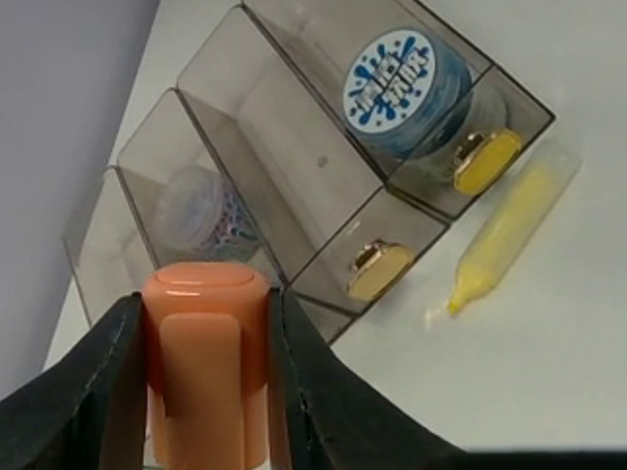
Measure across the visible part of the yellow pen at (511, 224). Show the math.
Actual size ≈ 10.2 cm
Edges: (451, 313), (564, 148)
Apparent size = √((564 - 451)² + (313 - 148)²) = 200 px
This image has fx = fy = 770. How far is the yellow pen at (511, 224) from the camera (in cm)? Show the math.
Distance = focal length · actual size / apparent size = 770 · 10.2 / 200 = 39.3 cm
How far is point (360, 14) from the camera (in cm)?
53.7
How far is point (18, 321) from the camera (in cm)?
71.1
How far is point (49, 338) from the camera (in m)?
0.73
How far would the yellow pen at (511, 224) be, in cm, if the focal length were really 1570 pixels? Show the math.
Distance = focal length · actual size / apparent size = 1570 · 10.2 / 200 = 80.1 cm
